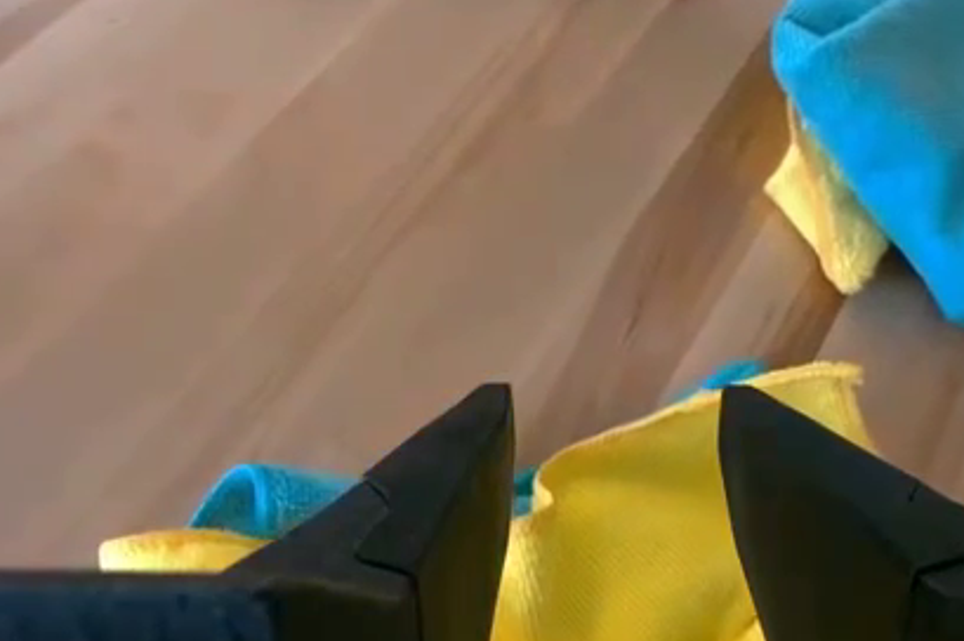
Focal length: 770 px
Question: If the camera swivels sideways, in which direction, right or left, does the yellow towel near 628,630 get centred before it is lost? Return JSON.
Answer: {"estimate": "right"}

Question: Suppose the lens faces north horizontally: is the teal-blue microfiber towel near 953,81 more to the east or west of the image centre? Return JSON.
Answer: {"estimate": "east"}

